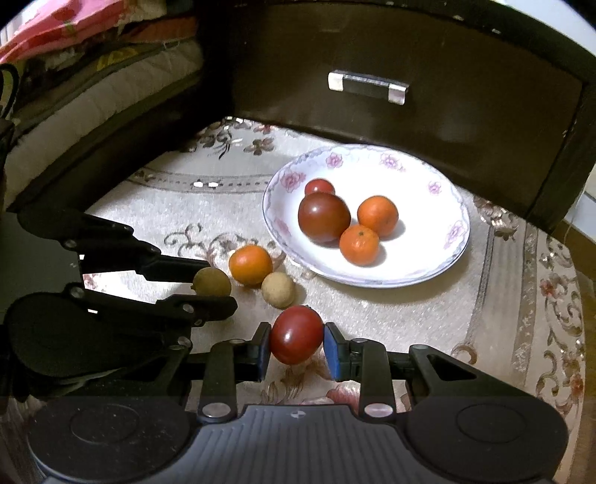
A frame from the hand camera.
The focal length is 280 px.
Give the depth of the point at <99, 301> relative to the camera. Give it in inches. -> 3.9 in.
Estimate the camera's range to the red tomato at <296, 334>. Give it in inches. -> 5.1 in.
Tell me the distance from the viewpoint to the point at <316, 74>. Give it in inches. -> 11.1 in.
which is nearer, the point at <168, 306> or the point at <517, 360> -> The point at <168, 306>.
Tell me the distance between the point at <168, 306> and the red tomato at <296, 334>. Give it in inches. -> 2.6 in.
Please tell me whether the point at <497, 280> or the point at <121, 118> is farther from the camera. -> The point at <121, 118>.
